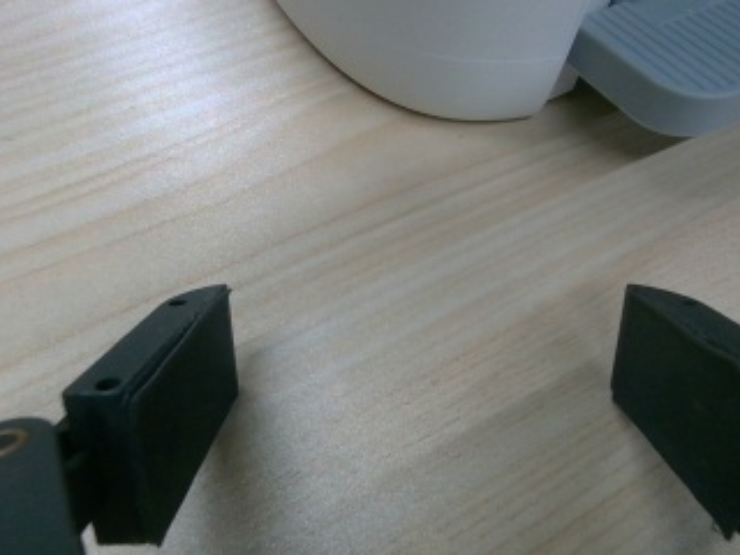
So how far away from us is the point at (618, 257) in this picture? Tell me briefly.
Along the camera's viewing axis, the point at (618, 257) is 0.122 meters out.
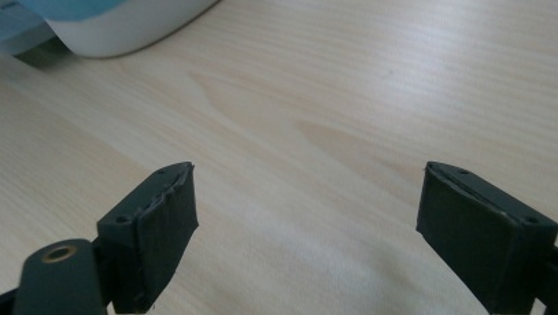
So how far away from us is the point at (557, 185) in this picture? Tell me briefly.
Along the camera's viewing axis, the point at (557, 185) is 0.137 meters out.
